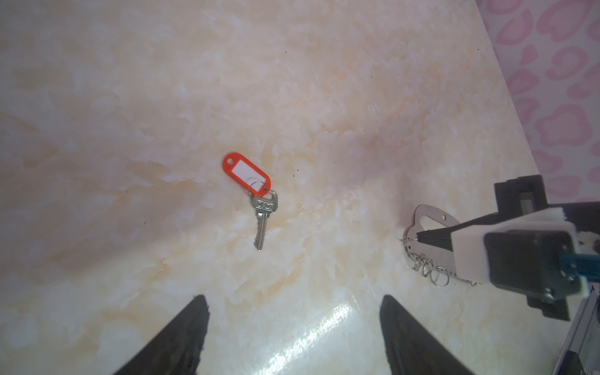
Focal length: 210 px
What depth does the camera see the orange-red tag at (246, 174) at (cm)? 19.4 cm or so.
Does the point at (377, 89) sit beyond the 50 cm mark from the camera? Reply YES or NO. NO
As seen in the photo, which lies farther from the camera: the point at (423, 57) or the point at (131, 190)? The point at (423, 57), I'd say.
Please determine how far apart the orange-red tag at (246, 174) and the point at (100, 274) are. Use cm. ~12.3 cm
